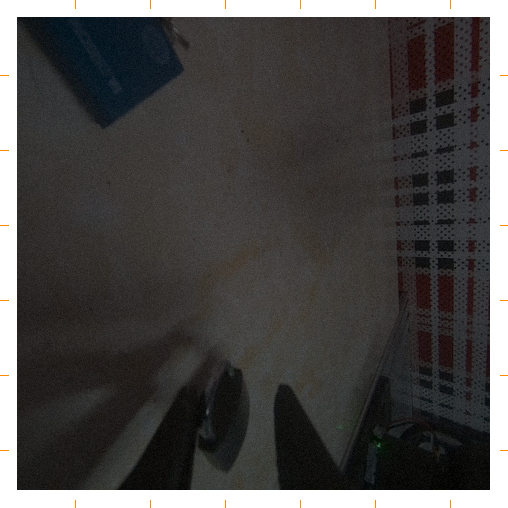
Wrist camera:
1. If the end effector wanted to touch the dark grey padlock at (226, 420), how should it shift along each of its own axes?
Left 0.3 centimetres / down 1.9 centimetres / forward 0.7 centimetres
